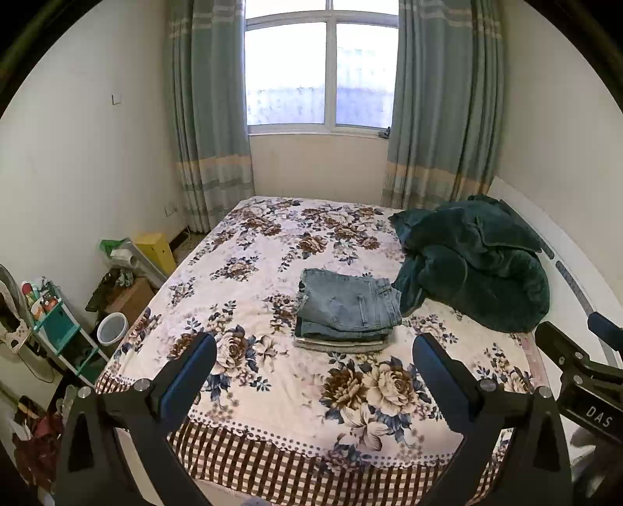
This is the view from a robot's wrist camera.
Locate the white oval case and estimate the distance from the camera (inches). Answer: I don't see the white oval case anywhere in the frame.
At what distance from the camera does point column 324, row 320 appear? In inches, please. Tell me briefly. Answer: The camera is 26.1 inches from point column 324, row 320.
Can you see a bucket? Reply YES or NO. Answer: YES
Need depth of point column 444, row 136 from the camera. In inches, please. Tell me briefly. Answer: Approximately 54.2 inches.
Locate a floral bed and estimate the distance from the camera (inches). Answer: column 273, row 249, 48.9 inches
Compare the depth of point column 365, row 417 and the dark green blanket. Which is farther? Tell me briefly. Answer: The dark green blanket, by depth.
